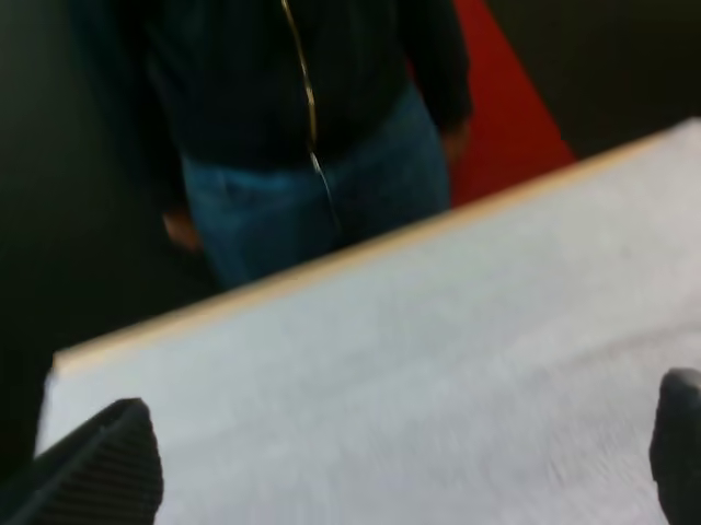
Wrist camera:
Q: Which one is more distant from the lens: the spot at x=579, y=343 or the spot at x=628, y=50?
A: spot at x=628, y=50
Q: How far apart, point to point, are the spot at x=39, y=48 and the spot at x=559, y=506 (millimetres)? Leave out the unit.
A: 1482
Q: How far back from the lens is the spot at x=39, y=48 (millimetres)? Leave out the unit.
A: 1486
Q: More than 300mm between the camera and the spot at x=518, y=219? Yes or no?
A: Yes.
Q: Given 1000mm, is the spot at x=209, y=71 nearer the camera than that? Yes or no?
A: Yes.
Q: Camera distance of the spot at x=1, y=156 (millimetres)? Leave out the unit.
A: 1595
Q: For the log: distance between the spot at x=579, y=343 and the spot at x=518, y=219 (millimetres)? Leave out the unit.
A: 139
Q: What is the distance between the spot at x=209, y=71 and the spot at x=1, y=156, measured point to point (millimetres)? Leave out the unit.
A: 1076
